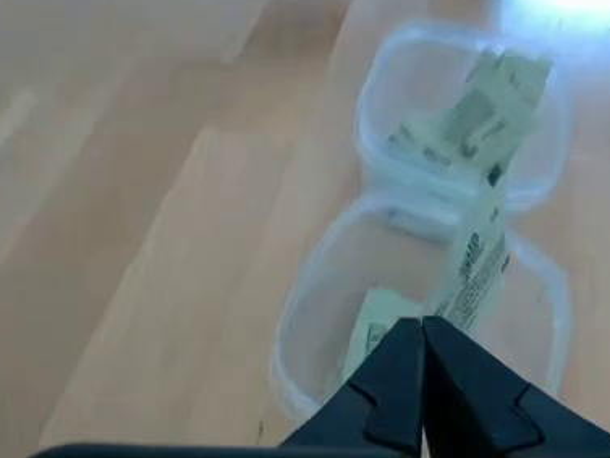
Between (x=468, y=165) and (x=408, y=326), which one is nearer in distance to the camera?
(x=408, y=326)

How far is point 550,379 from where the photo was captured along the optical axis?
0.653 feet

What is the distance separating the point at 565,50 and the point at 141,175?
0.257m

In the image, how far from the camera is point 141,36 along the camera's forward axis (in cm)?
30.3

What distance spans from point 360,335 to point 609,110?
20.3 cm

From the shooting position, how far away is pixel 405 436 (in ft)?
0.194

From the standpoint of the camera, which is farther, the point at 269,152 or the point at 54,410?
the point at 269,152

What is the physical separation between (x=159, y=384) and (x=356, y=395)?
14.3 centimetres

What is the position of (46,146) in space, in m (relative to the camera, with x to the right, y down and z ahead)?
(-0.120, -0.038, 0.256)

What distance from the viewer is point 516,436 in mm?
58

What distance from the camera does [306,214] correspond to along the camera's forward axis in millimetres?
241

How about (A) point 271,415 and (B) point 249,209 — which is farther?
(B) point 249,209

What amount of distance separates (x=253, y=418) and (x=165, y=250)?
0.081m

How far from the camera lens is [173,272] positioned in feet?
0.726

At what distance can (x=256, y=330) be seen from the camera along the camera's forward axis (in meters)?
0.208

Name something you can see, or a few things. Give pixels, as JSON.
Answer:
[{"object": "packet", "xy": [474, 261]}]

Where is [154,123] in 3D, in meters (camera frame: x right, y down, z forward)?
(-0.073, -0.051, 0.267)

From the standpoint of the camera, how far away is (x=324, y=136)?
26.8 centimetres
